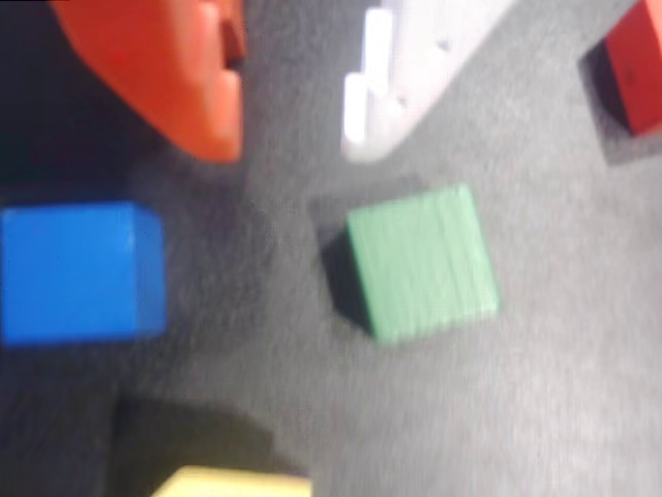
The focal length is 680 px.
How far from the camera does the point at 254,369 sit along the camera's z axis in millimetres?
184

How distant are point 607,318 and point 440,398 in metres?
0.05

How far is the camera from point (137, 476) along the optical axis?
0.18m

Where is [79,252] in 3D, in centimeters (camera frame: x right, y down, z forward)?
(-6.4, 0.2, 15.4)

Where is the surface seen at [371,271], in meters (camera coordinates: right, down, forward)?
(0.004, 0.006, 0.157)

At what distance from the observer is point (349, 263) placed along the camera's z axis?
186 millimetres

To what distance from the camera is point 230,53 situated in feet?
0.61

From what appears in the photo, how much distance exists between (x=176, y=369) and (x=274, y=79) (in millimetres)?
85

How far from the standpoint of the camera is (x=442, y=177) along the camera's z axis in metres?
0.19

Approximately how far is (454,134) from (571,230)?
42mm

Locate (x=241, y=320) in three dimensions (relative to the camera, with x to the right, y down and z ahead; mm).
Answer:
(-31, 20, 185)

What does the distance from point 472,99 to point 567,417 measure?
9.2 centimetres

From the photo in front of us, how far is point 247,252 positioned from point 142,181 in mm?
36

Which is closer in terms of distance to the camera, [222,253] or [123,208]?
[123,208]

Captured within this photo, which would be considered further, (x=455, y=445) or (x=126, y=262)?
(x=455, y=445)

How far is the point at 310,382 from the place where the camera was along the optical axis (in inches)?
7.22

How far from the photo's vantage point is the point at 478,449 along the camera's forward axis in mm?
181

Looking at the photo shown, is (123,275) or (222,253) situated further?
(222,253)

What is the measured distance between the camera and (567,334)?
0.18m

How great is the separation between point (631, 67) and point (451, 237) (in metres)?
0.07

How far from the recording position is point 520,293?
0.606 ft
